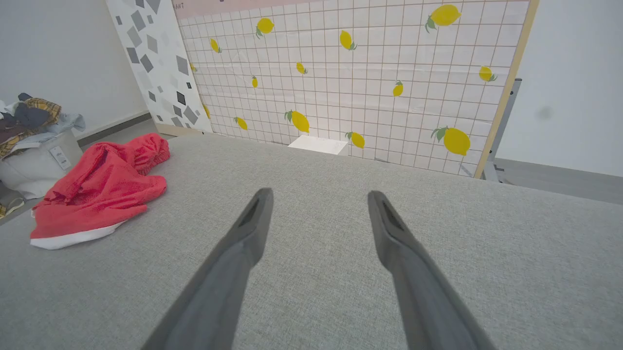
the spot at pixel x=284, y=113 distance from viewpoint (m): 1.018
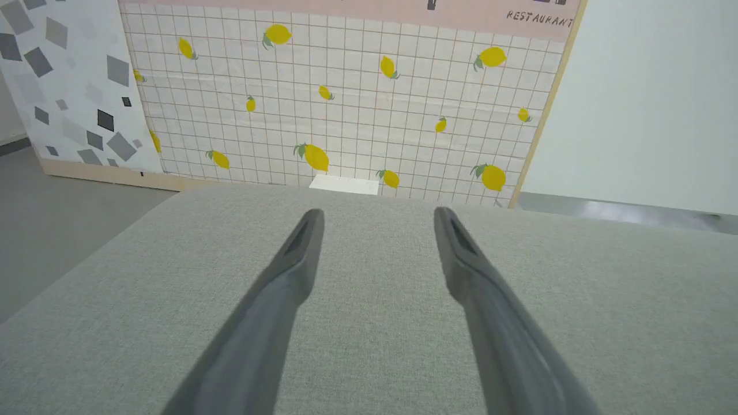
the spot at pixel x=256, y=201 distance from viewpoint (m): 0.396
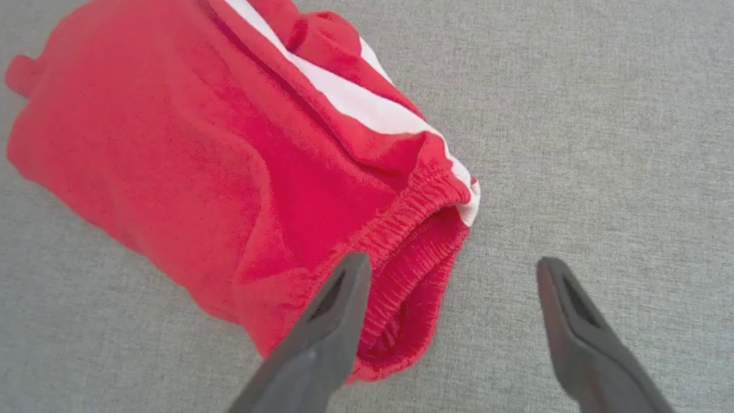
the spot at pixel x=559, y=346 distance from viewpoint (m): 0.081
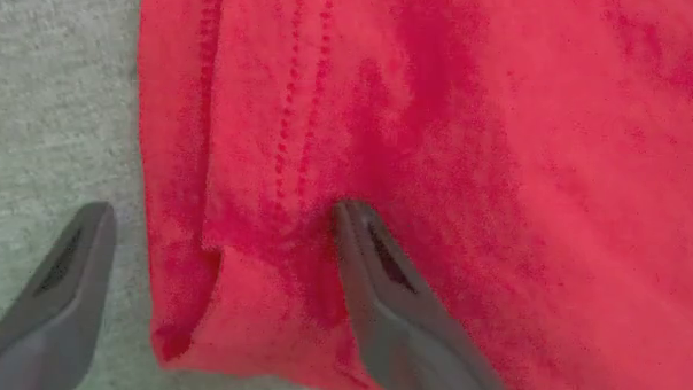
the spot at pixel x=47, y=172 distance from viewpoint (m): 0.087
